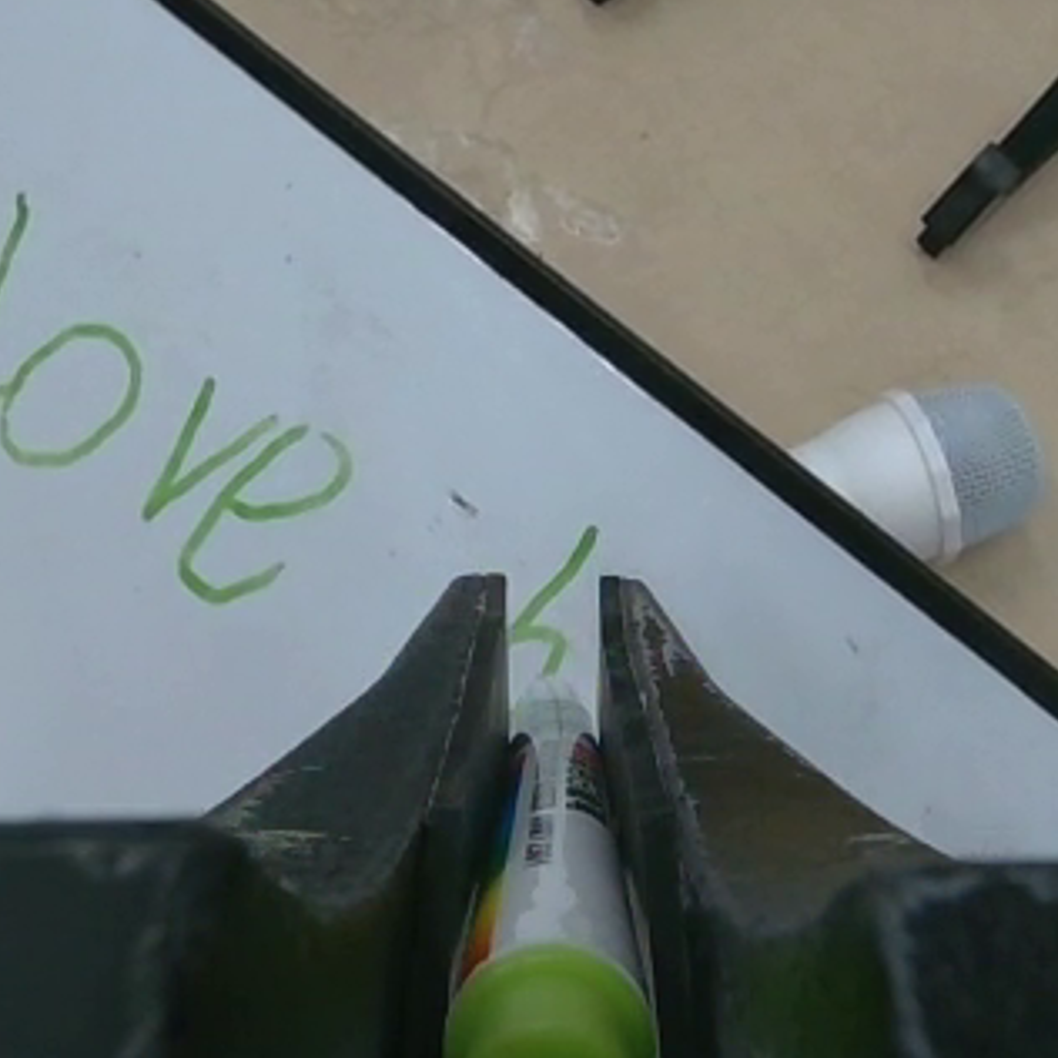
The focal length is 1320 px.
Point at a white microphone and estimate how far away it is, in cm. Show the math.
Position in the image: (939, 463)
Endpoints: (889, 393), (967, 548)
Size in pixels = √((967 - 889)² + (548 - 393)²) = 174 px
True size ≈ 4.6 cm
Depth = focal length × true size / size in pixels = 1320 × 4.6 / 174 = 34.9 cm
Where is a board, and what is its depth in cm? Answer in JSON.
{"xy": [145, 386], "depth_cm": 23.1}
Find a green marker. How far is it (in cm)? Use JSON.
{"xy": [554, 1022], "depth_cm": 7.4}
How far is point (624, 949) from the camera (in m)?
0.083
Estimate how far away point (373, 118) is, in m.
0.445
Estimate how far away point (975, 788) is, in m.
0.209
